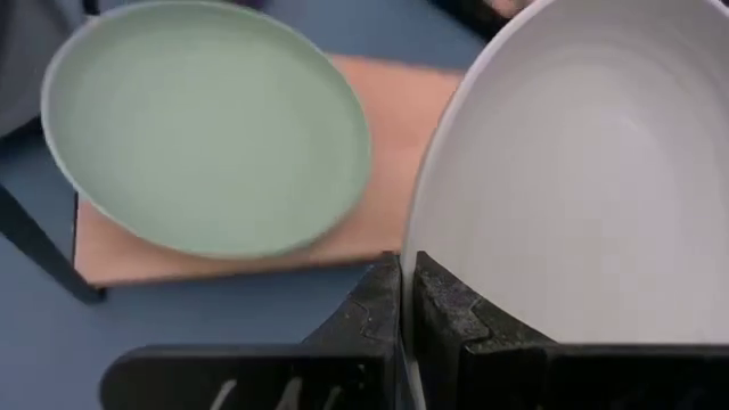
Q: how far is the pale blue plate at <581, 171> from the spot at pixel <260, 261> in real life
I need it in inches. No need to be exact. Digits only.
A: 8
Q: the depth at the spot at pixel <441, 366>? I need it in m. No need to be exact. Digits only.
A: 0.07
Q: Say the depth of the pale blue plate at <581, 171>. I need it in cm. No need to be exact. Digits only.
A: 14
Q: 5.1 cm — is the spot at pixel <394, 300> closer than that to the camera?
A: No
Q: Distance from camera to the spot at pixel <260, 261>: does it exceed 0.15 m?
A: Yes
